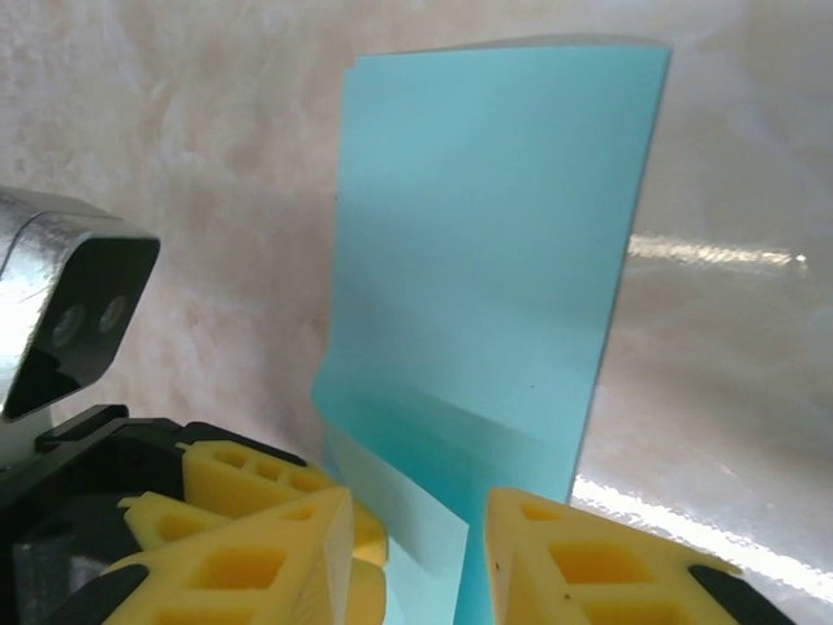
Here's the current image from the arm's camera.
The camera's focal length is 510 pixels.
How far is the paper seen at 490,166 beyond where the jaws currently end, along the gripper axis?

~6.6cm

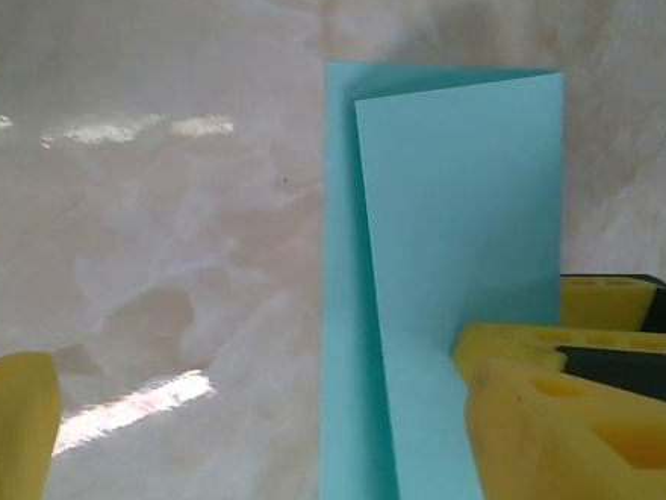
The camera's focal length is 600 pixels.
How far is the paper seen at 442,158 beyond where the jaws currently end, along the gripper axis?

~10.0cm

